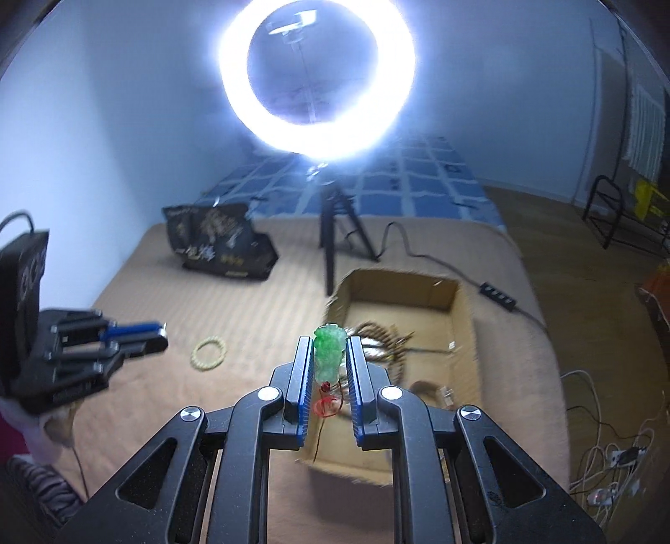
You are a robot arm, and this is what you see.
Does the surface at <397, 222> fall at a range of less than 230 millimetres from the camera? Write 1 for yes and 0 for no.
0
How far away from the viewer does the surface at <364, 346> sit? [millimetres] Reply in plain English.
Looking through the camera, the surface at <364, 346> is about 335 millimetres away.
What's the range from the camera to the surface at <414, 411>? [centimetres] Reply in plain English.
The camera sees the surface at <414, 411> at a depth of 7.0 centimetres.
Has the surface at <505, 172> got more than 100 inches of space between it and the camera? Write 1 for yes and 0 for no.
0
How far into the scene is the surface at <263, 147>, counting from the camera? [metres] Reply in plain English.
In camera coordinates, the surface at <263, 147> has a depth of 1.073 metres.
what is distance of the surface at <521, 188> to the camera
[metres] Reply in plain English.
The surface at <521, 188> is at a depth of 1.342 metres.
